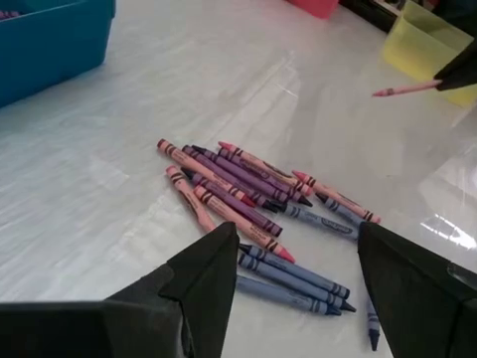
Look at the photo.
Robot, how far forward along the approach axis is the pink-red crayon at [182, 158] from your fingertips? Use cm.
14.3 centimetres or so.
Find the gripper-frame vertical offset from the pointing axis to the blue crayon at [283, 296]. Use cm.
Move 8.8 centimetres down.
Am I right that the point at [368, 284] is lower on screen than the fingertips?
Yes.
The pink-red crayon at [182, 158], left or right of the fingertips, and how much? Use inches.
It comes to 3.0 inches left.
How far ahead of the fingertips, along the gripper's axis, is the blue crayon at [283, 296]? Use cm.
7.8 centimetres forward.
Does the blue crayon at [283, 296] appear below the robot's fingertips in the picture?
Yes.
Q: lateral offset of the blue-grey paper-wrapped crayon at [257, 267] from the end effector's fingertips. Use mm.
From here, 17 millimetres left.
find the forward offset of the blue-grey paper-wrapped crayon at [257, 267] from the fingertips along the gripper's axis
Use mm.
I'd say 88 millimetres.
